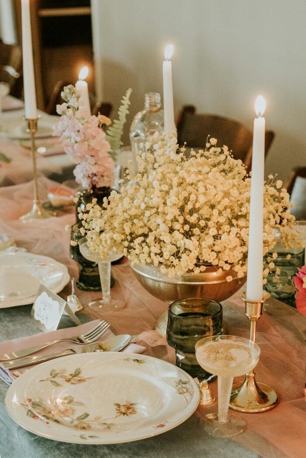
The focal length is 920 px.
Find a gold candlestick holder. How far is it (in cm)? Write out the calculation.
Location: (249, 386)
Opposite edges: (251, 413), (263, 291)
Size in pixels = √((263 − 251)² + (413 − 291)²) = 123 px
Real size ≈ 17.3 cm
Depth = focal length × real size ÷ size in pixels = 920 × 17.3 ÷ 123 = 129.4 cm
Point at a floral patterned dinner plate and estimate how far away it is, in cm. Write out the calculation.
Location: (102, 398)
Opposite edges: (5, 401), (198, 394)
Size in pixels = √((198 − 5)² + (401 − 394)²) = 193 px
Real size ≈ 26.6 cm
Depth = focal length × real size ÷ size in pixels = 920 × 26.6 ÷ 193 = 126.8 cm
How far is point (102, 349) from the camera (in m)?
1.397
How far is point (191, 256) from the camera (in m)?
1.339
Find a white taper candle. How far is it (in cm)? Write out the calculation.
Location: (257, 207)
Opposite edges: (254, 300), (260, 95)
Size in pixels = √((260 − 254)² + (300 − 95)²) = 205 px
Real size ≈ 27.3 cm
Depth = focal length × real size ÷ size in pixels = 920 × 27.3 ÷ 205 = 122.5 cm
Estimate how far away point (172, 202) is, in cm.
136.1
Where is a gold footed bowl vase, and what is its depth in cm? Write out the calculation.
Location: (186, 286)
Opposite edges: (144, 287), (244, 282)
Size in pixels = √((244 − 144)² + (287 − 282)²) = 100 px
Real size ≈ 15.5 cm
Depth = focal length × real size ÷ size in pixels = 920 × 15.5 ÷ 100 = 142.6 cm
